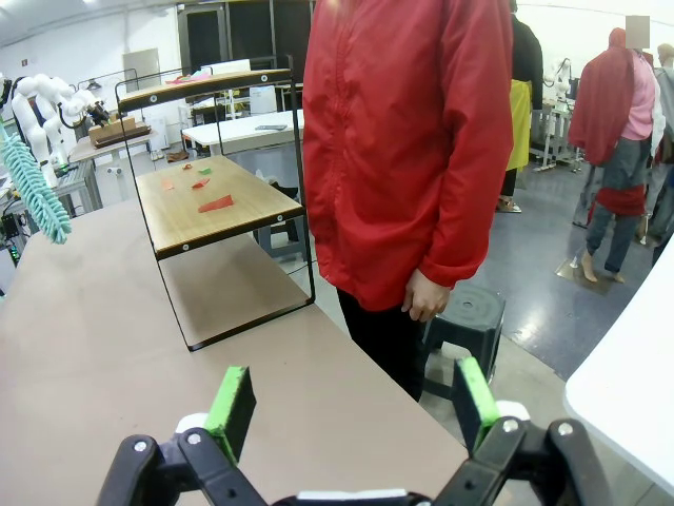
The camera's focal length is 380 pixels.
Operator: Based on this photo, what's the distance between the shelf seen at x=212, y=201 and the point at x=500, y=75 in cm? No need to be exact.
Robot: 46 cm
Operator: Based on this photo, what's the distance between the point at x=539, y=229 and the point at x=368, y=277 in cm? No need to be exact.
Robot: 245 cm
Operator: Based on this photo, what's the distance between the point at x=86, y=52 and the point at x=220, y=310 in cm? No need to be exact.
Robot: 646 cm
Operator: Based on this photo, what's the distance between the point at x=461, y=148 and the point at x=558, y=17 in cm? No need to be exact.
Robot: 621 cm
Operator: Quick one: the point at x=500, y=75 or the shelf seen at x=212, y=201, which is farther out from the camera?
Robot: the shelf seen at x=212, y=201
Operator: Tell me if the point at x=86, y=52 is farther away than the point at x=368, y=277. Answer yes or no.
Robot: yes
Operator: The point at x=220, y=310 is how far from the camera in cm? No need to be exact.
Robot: 59 cm
